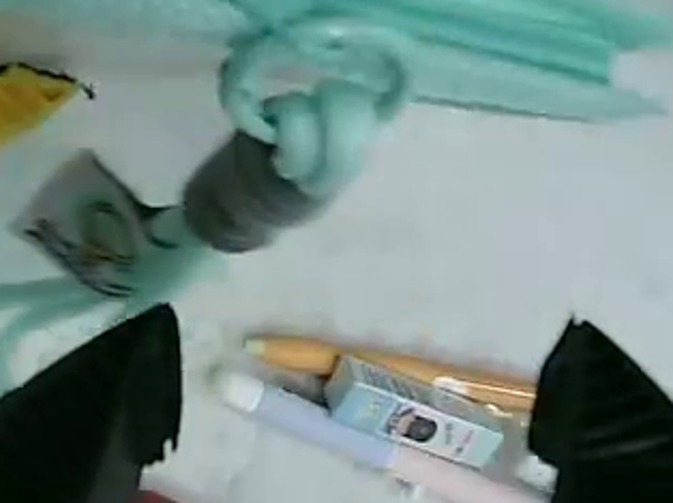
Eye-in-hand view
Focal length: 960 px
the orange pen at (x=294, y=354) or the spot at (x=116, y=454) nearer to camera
the spot at (x=116, y=454)
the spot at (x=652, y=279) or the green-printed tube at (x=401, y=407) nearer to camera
the green-printed tube at (x=401, y=407)
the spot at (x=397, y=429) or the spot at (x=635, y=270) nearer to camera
the spot at (x=397, y=429)
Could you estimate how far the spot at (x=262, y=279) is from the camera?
35.2 cm
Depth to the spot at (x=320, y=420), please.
34.4 cm
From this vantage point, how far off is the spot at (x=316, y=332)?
35.5 cm
